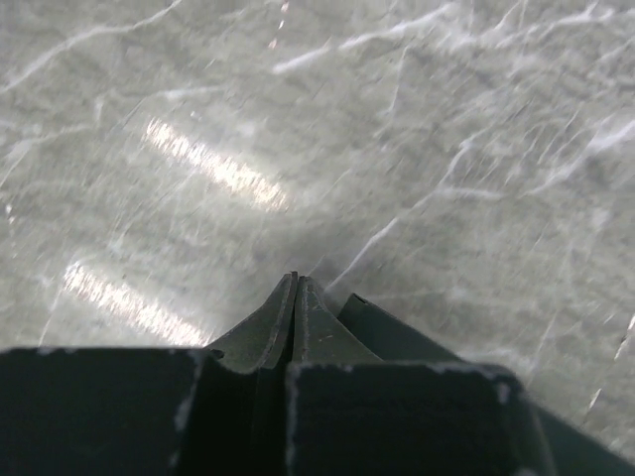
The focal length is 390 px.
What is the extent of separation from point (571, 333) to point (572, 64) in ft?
0.392

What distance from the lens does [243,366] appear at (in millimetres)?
69

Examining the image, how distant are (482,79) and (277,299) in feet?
0.427

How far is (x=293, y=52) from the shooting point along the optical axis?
157mm

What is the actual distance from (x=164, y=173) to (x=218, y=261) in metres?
0.041

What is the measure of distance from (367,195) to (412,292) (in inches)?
1.76

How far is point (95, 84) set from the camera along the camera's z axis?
0.149 meters

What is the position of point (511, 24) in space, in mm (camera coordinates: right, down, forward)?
(85, -94, 167)

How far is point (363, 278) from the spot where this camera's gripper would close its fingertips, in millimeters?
28

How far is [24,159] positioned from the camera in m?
0.147

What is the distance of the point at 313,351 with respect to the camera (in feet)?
0.261

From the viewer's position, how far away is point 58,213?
0.487 feet

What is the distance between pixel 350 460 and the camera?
0.029 meters

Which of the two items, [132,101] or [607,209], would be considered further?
[607,209]

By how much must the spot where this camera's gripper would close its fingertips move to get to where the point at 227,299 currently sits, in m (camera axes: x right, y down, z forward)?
(-0.030, 0.006, 0.007)

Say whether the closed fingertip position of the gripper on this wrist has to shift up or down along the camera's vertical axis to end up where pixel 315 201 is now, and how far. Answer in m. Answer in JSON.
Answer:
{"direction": "up", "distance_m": 0.033}

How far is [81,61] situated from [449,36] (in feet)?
0.490

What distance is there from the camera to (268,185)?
15.7 centimetres

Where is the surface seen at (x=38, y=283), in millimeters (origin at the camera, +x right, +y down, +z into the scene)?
(-107, 16, 148)

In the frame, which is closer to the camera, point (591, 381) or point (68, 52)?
point (68, 52)

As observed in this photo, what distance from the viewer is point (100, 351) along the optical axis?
1.38 inches

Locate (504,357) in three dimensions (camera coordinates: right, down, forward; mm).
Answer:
(82, 51, 169)

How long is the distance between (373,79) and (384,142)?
0.086 ft

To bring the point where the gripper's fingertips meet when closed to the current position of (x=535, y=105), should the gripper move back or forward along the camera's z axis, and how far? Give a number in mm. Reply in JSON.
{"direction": "forward", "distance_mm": 19}

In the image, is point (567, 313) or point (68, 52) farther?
point (567, 313)
